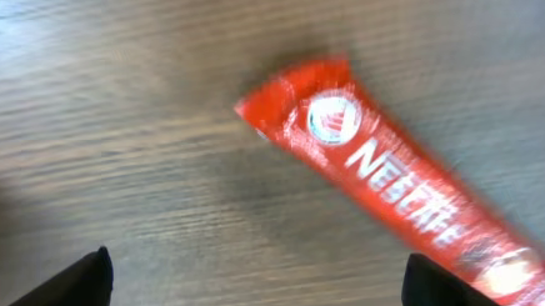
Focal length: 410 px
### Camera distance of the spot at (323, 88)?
11.5 centimetres.

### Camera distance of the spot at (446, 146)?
13.3 centimetres.

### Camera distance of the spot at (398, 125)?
12.9 centimetres.

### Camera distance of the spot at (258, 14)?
11.2 centimetres.

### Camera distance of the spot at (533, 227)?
14.9 centimetres.

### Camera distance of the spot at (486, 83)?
12.4 centimetres.

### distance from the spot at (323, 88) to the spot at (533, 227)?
9.6 centimetres.

